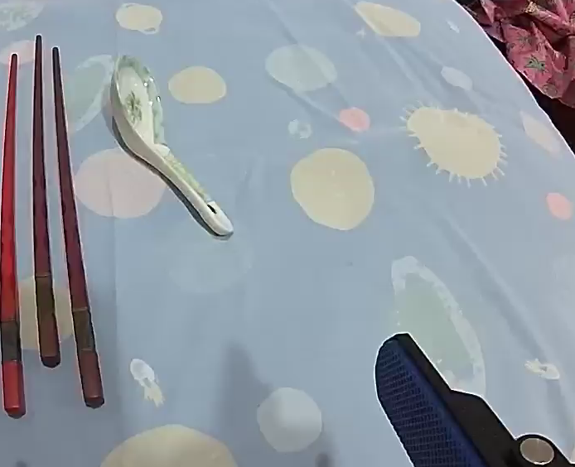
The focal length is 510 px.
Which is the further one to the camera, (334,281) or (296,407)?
(334,281)

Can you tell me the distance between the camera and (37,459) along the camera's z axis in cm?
15.5

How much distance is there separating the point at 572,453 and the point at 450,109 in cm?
21.8

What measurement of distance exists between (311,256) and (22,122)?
175 millimetres

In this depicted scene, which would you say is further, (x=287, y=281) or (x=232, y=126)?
(x=232, y=126)

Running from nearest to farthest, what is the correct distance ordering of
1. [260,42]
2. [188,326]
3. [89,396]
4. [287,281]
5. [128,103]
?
[89,396]
[188,326]
[287,281]
[128,103]
[260,42]

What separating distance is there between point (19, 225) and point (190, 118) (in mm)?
111

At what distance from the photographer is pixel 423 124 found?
304mm

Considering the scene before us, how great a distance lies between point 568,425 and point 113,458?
0.645 ft

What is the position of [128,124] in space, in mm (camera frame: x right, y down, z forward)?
(-80, -56, 248)

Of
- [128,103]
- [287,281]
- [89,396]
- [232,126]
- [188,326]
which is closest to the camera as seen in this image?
[89,396]

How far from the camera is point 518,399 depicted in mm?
205

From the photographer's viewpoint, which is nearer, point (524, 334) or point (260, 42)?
point (524, 334)

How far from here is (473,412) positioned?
3.36 inches

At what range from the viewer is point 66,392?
0.17 metres

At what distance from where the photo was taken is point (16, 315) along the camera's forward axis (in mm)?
186

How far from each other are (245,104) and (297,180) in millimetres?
63

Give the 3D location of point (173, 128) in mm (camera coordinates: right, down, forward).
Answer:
(-60, -56, 268)

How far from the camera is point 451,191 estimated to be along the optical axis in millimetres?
273

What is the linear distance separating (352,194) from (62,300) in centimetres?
14.8

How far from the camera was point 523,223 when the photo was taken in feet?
0.88

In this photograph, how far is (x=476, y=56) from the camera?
14.64 inches

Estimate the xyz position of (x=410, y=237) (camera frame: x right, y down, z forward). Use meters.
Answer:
(0.061, 0.002, 0.249)
